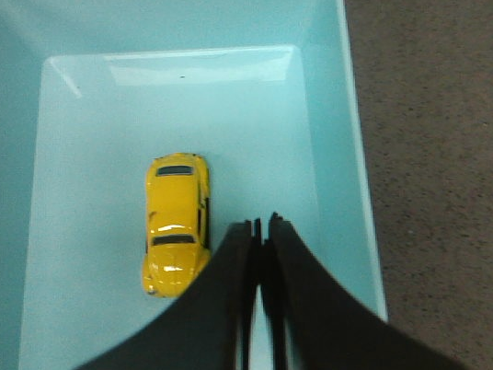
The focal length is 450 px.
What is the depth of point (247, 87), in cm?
38.3
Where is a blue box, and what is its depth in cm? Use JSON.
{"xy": [104, 66], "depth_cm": 38.2}
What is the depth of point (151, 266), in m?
0.31
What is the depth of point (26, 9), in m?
0.32
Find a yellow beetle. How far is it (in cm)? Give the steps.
Pixel: (177, 177)
Edge pixels: (146, 223), (208, 226)
Apparent size = sqrt((208 - 146)**2 + (226 - 223)**2) = 62 px
True size ~ 4.4 cm
Depth = focal length * true size / apparent size = 450 * 4.4 / 62 = 31.9 cm
